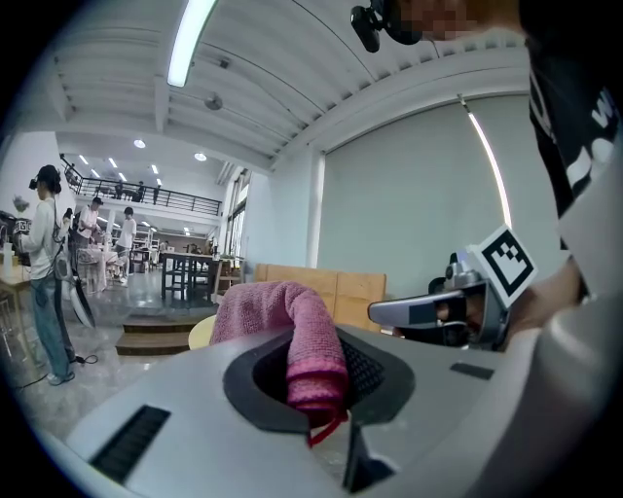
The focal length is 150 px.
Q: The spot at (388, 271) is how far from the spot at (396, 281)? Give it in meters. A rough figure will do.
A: 0.1
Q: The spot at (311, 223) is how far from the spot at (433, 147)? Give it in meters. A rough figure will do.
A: 1.5
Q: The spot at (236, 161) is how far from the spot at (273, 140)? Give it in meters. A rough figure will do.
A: 0.7
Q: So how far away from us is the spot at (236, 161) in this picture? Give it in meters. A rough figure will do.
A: 2.1
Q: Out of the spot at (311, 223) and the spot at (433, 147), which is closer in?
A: spot at (433, 147)
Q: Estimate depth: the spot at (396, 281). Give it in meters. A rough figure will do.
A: 1.1
